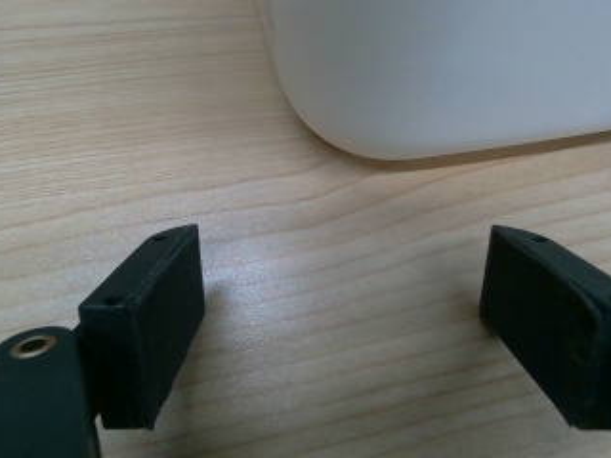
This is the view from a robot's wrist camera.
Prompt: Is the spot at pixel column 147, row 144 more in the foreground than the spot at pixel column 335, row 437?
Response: No.

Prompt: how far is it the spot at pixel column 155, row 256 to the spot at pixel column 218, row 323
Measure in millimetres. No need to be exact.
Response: About 34 mm, straight-line.

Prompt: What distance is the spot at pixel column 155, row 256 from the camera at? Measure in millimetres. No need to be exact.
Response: About 73 mm.

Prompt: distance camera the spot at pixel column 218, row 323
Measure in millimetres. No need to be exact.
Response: It's roughly 102 mm from the lens.

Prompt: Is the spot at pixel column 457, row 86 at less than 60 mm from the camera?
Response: No.

